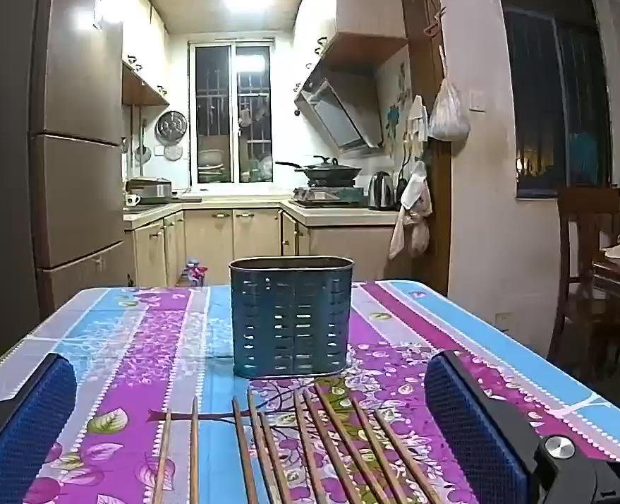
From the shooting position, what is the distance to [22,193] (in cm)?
91.6

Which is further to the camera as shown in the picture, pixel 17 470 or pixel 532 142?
pixel 532 142

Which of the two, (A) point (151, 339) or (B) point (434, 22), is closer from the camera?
(A) point (151, 339)

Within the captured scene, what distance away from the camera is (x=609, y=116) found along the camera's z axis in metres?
1.98

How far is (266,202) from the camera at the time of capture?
11.043 feet

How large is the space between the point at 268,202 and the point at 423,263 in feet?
5.57

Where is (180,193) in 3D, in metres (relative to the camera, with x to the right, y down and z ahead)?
(-1.125, -0.508, 3.667)

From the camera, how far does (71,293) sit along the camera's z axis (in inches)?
41.44

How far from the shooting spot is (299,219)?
2154 mm

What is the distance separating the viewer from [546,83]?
185.1 centimetres

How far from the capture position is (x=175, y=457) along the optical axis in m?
0.35

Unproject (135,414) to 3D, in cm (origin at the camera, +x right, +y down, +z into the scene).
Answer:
(-18.0, 17.7, 41.5)

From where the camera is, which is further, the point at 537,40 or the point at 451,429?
the point at 537,40

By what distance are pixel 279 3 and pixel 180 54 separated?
3.717 feet

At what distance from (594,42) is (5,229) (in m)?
2.88

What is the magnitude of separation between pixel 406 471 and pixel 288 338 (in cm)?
22.8

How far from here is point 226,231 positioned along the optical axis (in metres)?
3.37
